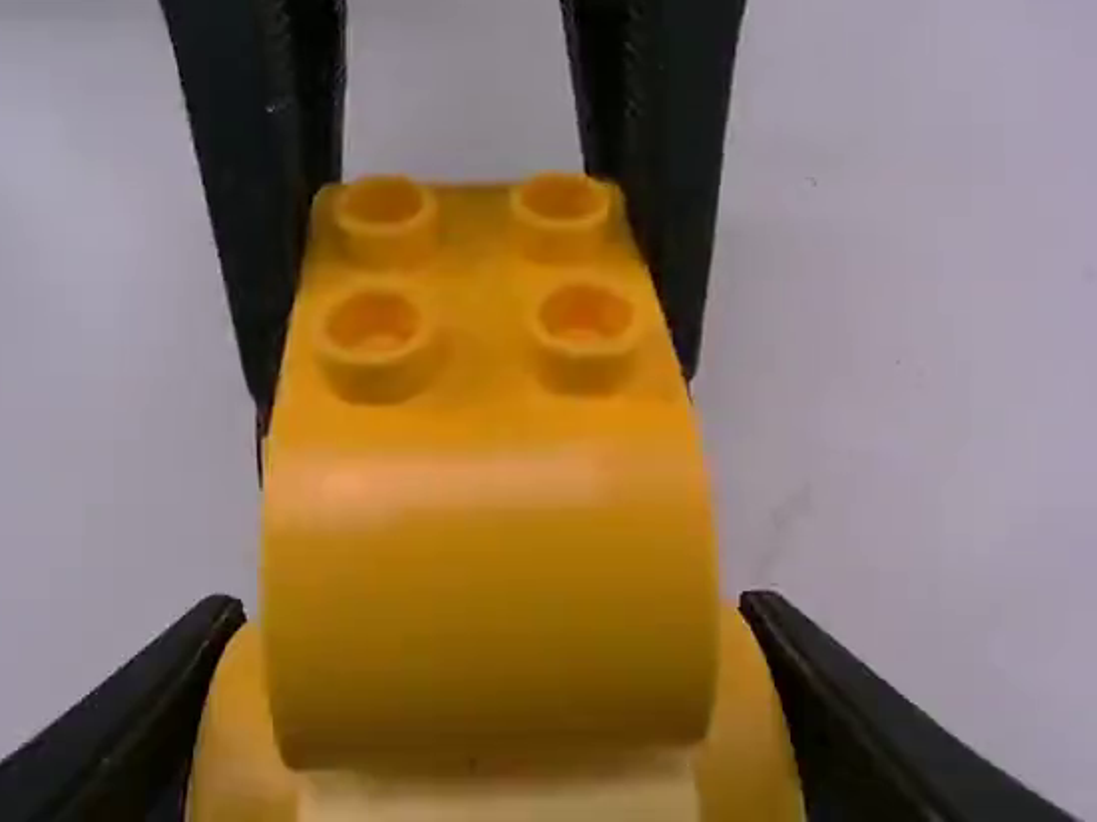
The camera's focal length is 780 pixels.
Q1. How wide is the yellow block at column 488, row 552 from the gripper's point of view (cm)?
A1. 3.1

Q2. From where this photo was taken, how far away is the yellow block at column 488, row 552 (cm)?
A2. 5.3

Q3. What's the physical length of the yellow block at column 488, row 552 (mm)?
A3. 52

